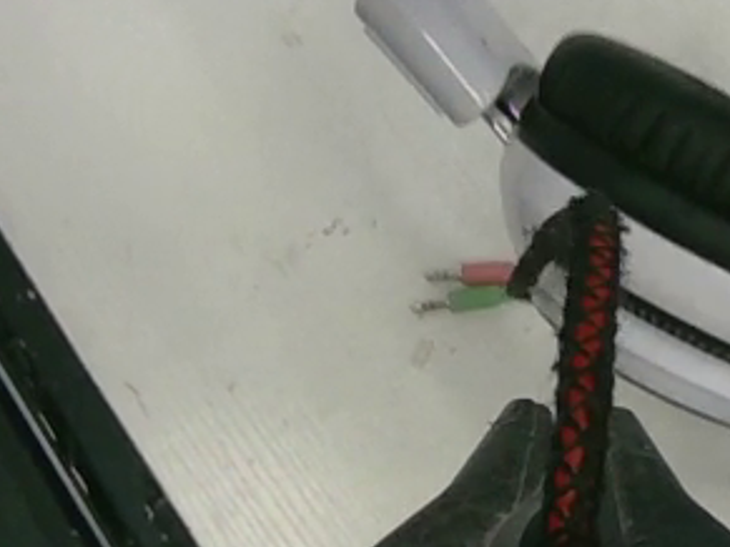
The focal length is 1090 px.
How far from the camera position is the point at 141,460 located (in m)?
0.439

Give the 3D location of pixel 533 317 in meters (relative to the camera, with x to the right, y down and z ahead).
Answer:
(0.066, 0.017, 0.419)

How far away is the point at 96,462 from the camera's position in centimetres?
44.3

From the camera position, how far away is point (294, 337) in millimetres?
436

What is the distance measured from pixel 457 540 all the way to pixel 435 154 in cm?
35.9

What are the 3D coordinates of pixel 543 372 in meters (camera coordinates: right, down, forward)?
(0.069, 0.038, 0.413)

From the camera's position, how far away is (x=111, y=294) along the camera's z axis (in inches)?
17.92

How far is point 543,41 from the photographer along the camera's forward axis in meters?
0.444

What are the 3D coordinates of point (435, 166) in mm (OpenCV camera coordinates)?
(30, -43, 441)

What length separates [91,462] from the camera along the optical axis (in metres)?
0.443

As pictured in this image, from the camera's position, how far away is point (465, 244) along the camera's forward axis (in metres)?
0.431

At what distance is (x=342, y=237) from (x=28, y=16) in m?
0.167

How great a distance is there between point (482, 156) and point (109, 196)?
0.151 m

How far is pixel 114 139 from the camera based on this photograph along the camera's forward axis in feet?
1.546

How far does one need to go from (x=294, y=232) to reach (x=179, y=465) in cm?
9.9

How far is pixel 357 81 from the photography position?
45.6 cm

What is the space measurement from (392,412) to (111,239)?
5.26 inches
